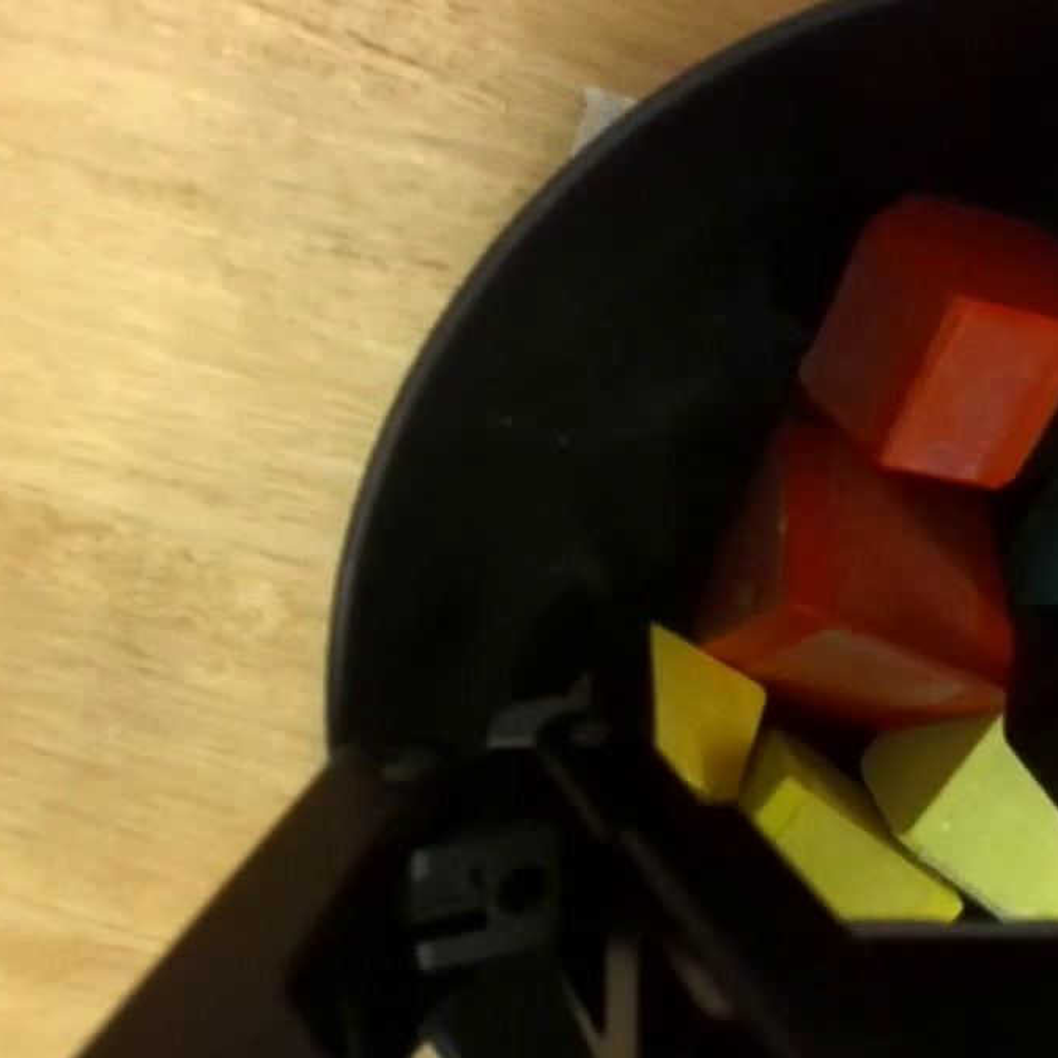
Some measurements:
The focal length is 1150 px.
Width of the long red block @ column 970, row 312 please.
The breadth of the long red block @ column 970, row 312 is about 3.4 centimeters.
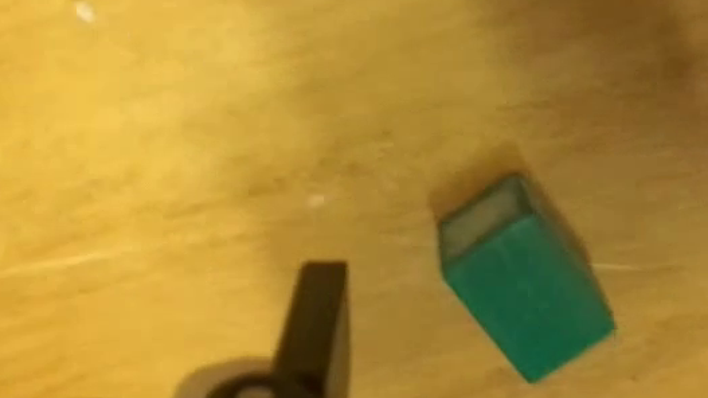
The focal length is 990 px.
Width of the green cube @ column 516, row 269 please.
The breadth of the green cube @ column 516, row 269 is about 3.1 centimeters.
